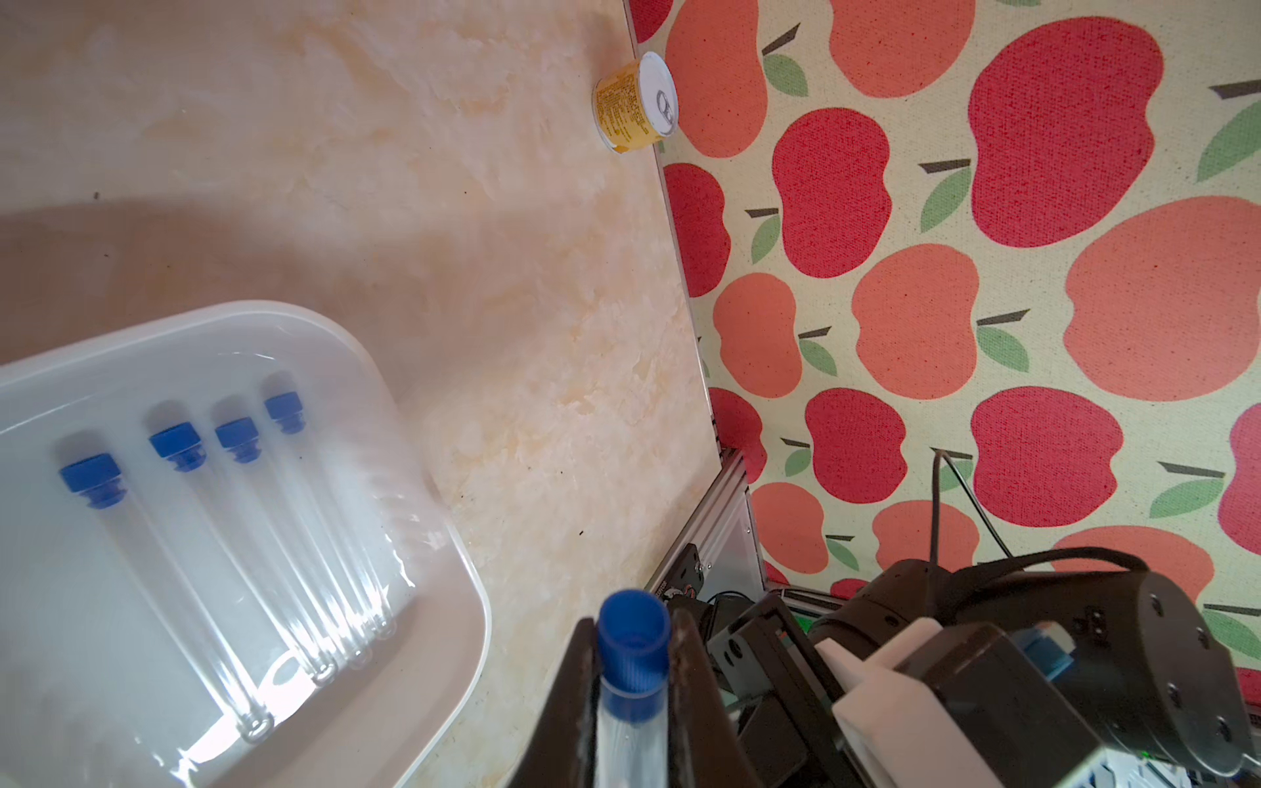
Q: I'm curious how wide the blue cap at (x=632, y=625) is. Answer in centimeters. Leave out the unit.
A: 1.3
Q: Work out how far the white plastic tray at (x=111, y=715) is from the camera's viewpoint. Answer in centimeters. Leave out the unit.
A: 20.0
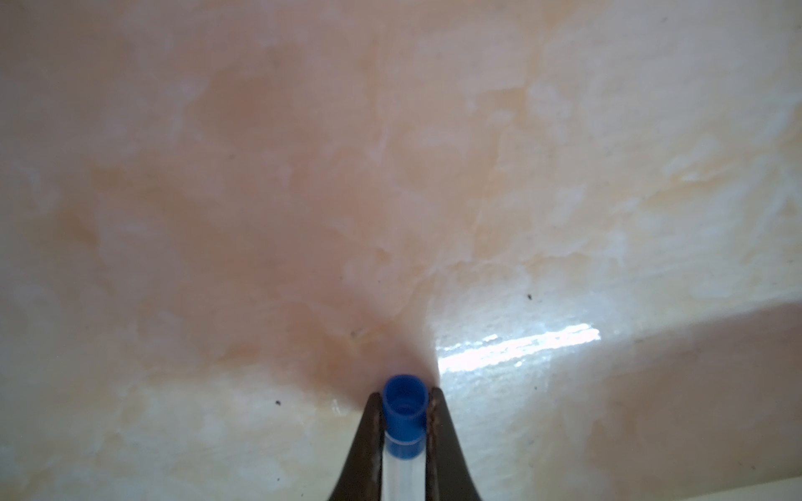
Q: Work out how far the blue cap at (x=405, y=395) is from the camera's viewpoint. Answer in centimeters. Leave out the unit.
A: 9.0
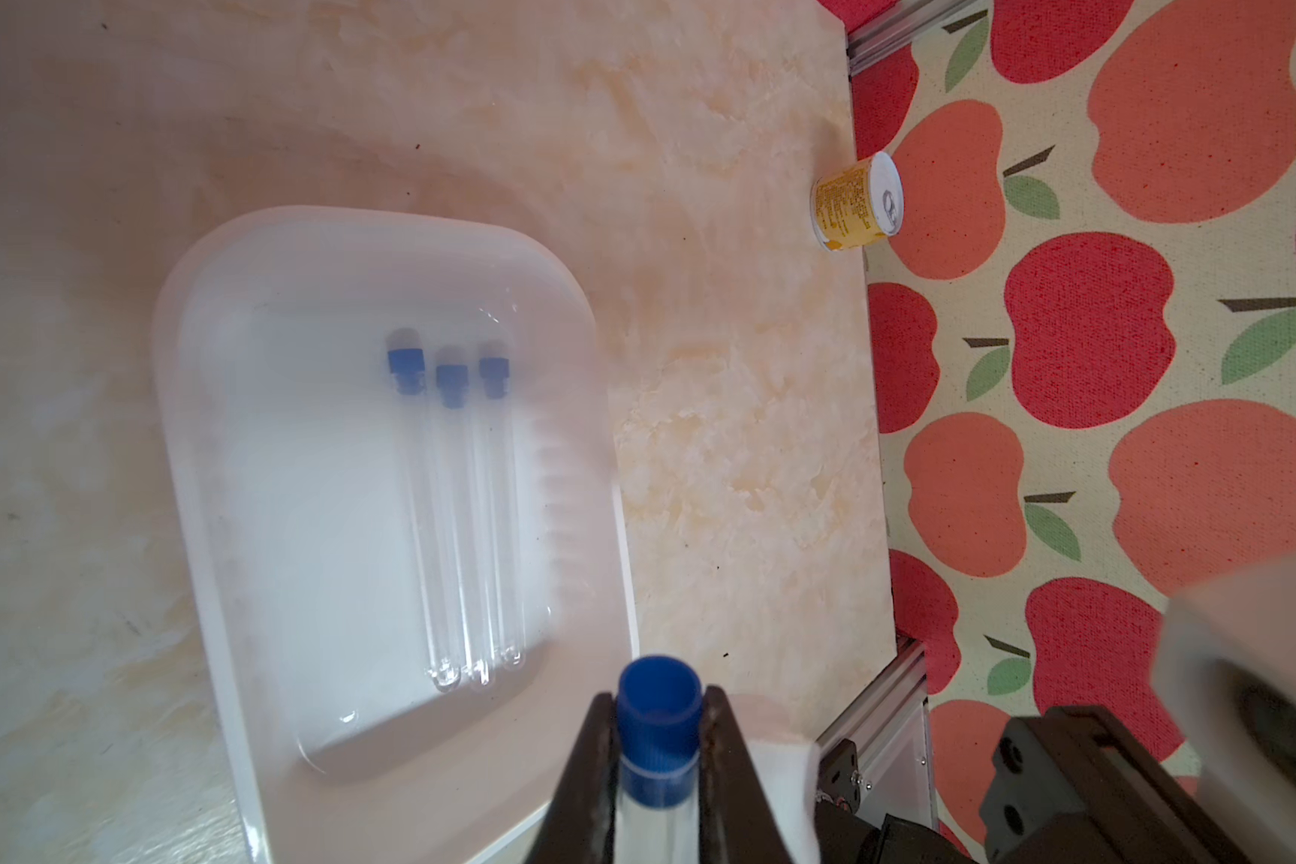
Q: Work out how far the blue cap at (x=658, y=688) is from the camera's viewpoint. Answer in centimeters. Leave out the unit.
A: 8.7
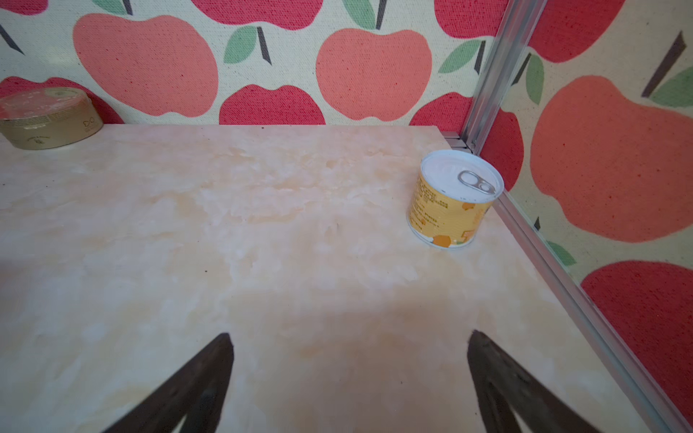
Q: Work out how far the yellow can at (x=460, y=184) is from the camera's viewpoint. Answer in centimeters. Leave out the unit.
A: 22.4
